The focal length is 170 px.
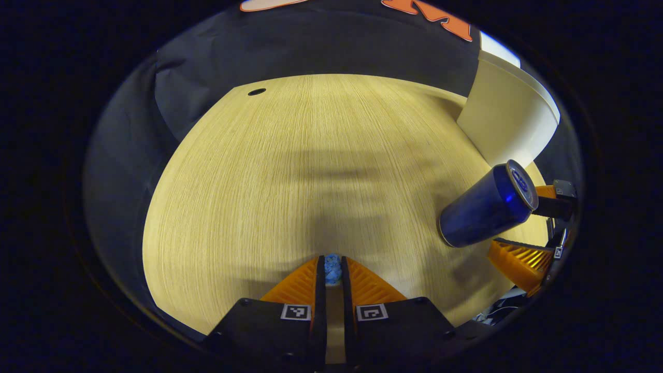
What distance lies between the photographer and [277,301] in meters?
0.070
